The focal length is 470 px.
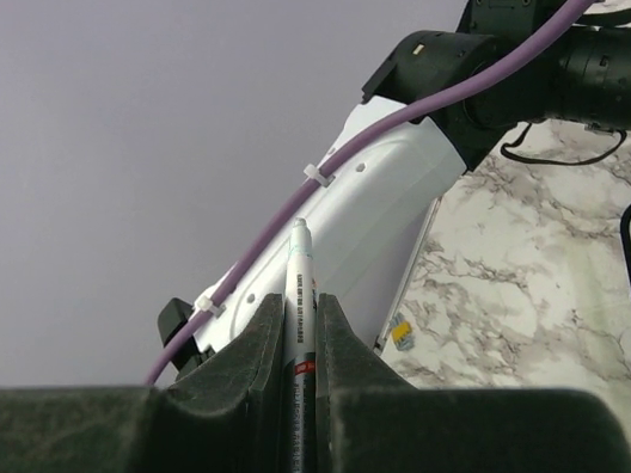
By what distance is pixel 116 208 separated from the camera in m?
0.534

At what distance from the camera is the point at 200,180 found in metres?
0.573

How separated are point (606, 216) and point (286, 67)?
408mm

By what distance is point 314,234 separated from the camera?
0.824ft

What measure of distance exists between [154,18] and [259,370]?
52.4cm

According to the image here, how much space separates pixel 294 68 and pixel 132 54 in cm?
19.3

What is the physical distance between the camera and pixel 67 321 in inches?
21.04

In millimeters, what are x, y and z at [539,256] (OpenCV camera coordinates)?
(262, 23, 541)

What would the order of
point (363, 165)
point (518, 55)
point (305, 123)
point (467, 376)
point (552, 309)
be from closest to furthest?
point (518, 55)
point (363, 165)
point (552, 309)
point (467, 376)
point (305, 123)

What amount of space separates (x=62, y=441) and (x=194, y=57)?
563 millimetres

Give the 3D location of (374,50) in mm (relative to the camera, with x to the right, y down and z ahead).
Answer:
(81, -254, 641)

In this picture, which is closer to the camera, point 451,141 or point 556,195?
point 451,141

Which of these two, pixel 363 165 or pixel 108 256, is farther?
pixel 108 256

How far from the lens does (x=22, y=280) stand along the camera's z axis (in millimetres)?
501

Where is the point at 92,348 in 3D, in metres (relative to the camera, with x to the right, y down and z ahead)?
(-0.265, 0.133, 0.557)

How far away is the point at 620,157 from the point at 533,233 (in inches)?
4.80

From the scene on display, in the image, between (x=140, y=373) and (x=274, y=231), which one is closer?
(x=274, y=231)

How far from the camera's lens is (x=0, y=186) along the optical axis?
1.548 feet

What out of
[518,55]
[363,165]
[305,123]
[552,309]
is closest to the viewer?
[518,55]

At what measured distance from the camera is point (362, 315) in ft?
2.451

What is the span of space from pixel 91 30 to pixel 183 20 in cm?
9.7

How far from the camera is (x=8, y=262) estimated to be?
49.1cm

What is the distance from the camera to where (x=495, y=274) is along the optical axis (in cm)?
58.4
